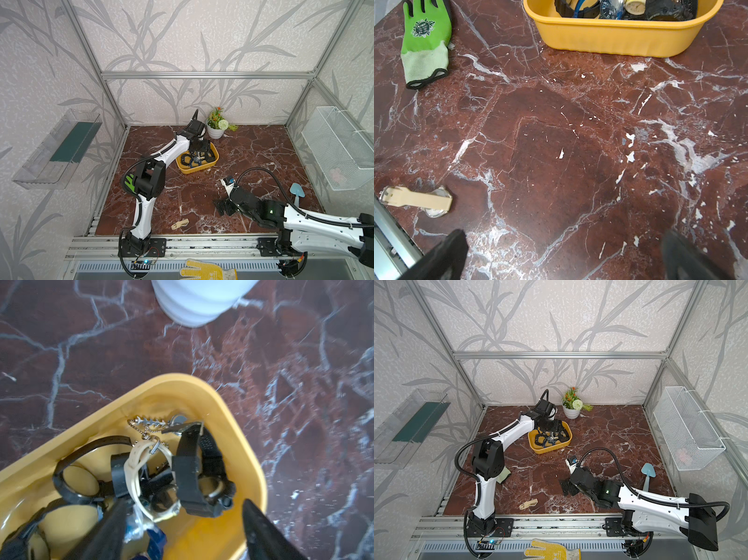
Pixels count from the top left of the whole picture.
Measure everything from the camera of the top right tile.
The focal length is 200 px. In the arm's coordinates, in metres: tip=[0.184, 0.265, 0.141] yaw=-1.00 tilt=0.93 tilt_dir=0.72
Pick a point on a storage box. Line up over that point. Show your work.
Storage box: pixel (607, 37)
Where the gripper would land: (587, 234)
Gap right in the picture: about 0.040 m
Gap up in the picture: about 0.214 m
Picture right, in the arm's axes = (cos(yaw), sin(yaw)) = (cos(-1.00), sin(-1.00)) = (0.540, -0.841)
Picture up, in the arm's axes = (-sin(yaw), cos(yaw)) = (0.841, 0.540)
Move = gap right * picture right + gap up * picture up = 0.040 * (0.540, -0.841) + 0.214 * (0.841, 0.540) = (0.202, 0.082) m
New position = tip + move = (0.184, 0.265) + (0.202, 0.082) = (0.386, 0.347) m
Length of the move = sqrt(0.202^2 + 0.082^2) = 0.218 m
Lined up before moving (within 0.02 m)? 0.218 >= 0.02, so no
